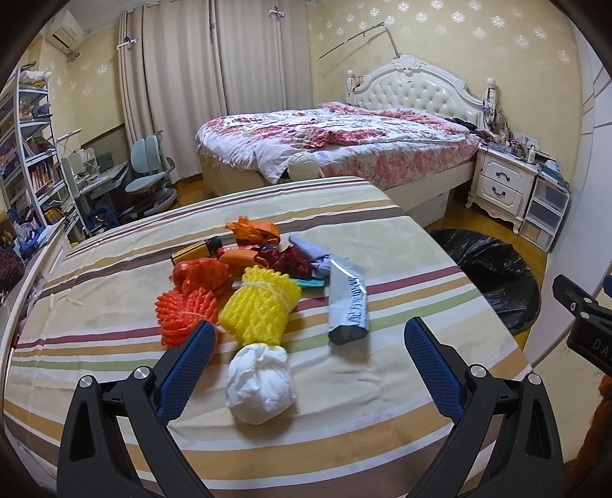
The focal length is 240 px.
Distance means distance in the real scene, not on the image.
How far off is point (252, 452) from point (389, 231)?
0.980ft

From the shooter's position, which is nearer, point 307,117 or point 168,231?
point 168,231

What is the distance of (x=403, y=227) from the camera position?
1.041ft

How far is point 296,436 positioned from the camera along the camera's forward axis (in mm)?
126

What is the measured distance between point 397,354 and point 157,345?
8.80 inches

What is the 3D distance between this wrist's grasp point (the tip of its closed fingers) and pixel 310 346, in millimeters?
66

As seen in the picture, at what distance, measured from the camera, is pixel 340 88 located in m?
2.619

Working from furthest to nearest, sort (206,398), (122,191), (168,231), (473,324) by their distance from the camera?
(122,191) → (168,231) → (473,324) → (206,398)

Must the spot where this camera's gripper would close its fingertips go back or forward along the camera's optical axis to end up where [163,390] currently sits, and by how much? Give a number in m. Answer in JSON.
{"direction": "back", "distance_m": 0.071}

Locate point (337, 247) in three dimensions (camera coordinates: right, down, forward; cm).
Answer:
(3.5, -1.3, 28.8)

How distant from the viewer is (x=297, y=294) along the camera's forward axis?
0.639 ft

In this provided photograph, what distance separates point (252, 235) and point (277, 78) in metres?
3.171

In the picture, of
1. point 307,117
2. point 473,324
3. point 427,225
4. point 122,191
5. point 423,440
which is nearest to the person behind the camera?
point 423,440

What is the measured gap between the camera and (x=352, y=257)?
271 mm

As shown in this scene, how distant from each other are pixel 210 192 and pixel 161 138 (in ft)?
3.034

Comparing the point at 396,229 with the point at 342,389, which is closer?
the point at 342,389

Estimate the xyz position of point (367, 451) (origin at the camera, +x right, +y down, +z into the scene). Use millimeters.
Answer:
(39, 129, 114)

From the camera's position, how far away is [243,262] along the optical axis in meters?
0.225

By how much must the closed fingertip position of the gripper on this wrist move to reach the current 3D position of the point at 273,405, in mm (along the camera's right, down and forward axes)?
(-22, 58, -5)

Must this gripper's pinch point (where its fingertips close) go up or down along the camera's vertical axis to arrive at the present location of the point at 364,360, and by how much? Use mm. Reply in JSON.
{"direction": "down", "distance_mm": 47}

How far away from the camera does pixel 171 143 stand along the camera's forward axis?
84.71 inches

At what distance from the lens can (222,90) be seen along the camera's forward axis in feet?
6.994

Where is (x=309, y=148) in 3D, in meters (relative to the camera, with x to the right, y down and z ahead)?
(0.002, -0.367, 0.731)

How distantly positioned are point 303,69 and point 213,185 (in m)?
2.203

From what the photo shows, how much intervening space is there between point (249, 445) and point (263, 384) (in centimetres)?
5.2

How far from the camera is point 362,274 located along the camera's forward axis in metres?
0.238

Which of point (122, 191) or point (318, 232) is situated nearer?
point (318, 232)
